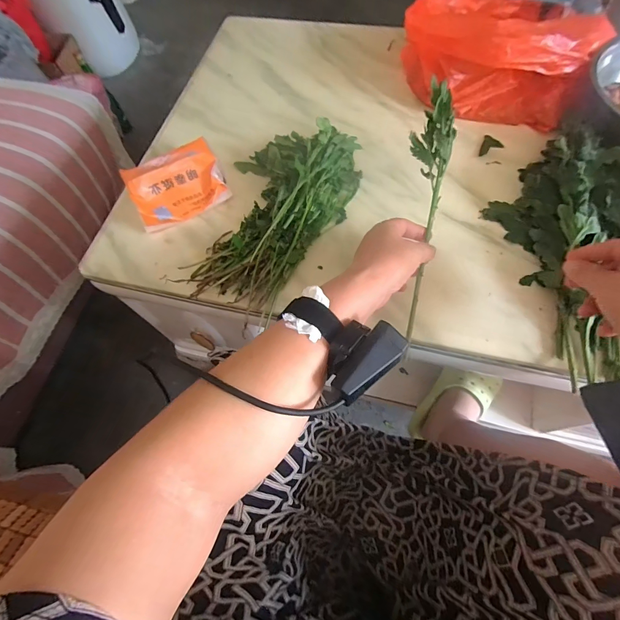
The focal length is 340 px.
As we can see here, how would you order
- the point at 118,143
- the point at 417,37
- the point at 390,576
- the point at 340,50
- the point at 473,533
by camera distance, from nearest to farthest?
the point at 473,533, the point at 390,576, the point at 417,37, the point at 340,50, the point at 118,143

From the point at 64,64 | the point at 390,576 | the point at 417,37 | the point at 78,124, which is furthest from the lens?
the point at 64,64

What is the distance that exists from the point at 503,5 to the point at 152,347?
1261 millimetres

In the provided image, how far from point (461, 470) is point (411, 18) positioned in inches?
26.58

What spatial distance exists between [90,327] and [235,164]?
0.769 meters

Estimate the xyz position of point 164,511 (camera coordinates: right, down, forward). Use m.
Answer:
(-0.085, 0.118, 0.201)

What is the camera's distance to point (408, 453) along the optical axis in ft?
1.596

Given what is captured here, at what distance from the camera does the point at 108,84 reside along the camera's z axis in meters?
1.377

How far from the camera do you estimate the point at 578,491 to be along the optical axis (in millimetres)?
276

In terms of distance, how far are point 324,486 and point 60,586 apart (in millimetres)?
304

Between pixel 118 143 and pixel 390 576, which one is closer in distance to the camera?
pixel 390 576

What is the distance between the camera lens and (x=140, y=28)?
199.5cm

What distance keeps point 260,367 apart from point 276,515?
0.155m

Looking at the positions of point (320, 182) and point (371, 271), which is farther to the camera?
point (320, 182)

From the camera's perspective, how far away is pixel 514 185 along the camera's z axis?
49.3 cm

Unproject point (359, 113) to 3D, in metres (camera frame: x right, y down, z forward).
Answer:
(0.082, -0.326, 0.568)

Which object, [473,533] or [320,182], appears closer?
[473,533]

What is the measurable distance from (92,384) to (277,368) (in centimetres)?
106.7

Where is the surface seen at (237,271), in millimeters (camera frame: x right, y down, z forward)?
(-91, -49, 432)

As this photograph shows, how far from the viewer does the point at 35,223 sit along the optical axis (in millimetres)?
786

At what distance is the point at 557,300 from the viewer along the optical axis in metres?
0.409

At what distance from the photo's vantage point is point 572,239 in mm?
400

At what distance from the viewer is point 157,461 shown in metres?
0.211
